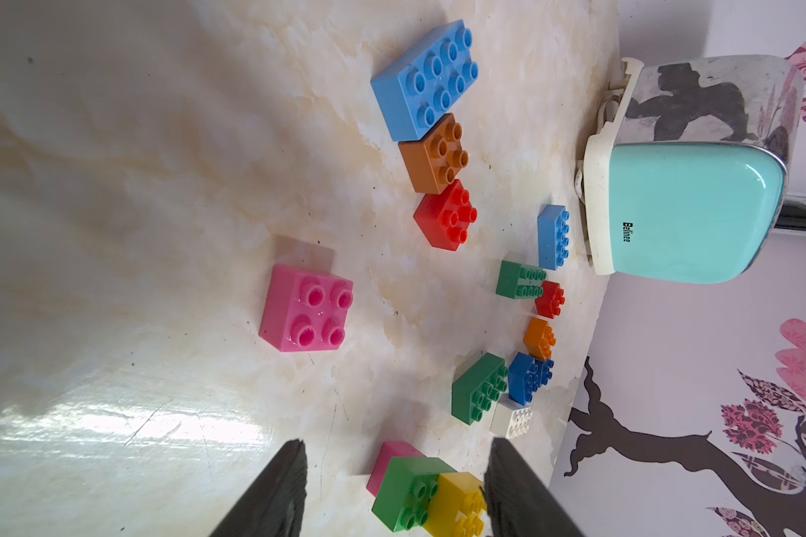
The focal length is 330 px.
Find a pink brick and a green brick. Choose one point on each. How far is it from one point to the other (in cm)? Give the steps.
Pink brick: pixel (308, 297), depth ≈ 13.2 cm
Green brick: pixel (407, 490), depth ≈ 19.4 cm
Offset across the image ≈ 11.7 cm
Depth offset = 19.4 − 13.2 = 6.2 cm
Straight-line distance = √(offset across the image² + depth offset²) = √(11.7² + 6.2²) = 13.2 cm
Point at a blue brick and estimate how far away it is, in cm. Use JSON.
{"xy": [431, 75], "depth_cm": 16.3}
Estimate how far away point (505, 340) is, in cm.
35.8
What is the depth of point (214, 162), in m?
0.12
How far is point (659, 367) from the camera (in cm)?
69.4
